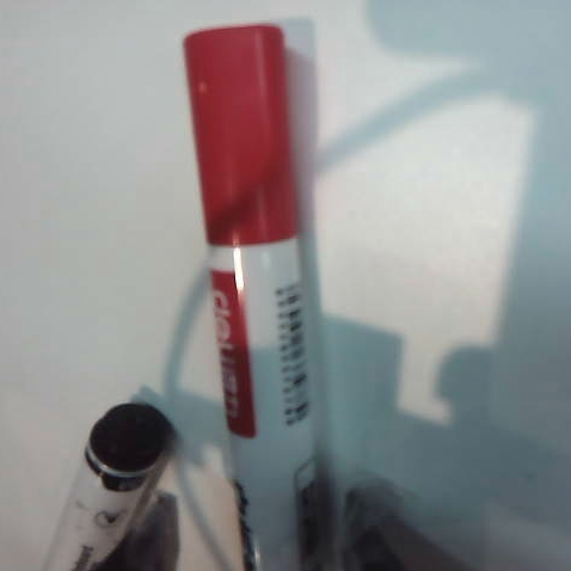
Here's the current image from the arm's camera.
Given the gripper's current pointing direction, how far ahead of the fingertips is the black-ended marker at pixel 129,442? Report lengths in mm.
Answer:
About 16 mm along the axis.
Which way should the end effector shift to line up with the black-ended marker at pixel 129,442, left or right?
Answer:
I'm going with left.
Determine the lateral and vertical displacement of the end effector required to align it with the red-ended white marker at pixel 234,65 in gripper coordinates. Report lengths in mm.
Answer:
You'd move 3 mm left and 68 mm up.
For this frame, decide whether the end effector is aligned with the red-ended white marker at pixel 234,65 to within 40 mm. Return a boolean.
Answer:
False
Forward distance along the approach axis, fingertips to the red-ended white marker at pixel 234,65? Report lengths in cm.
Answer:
It's 2 cm.
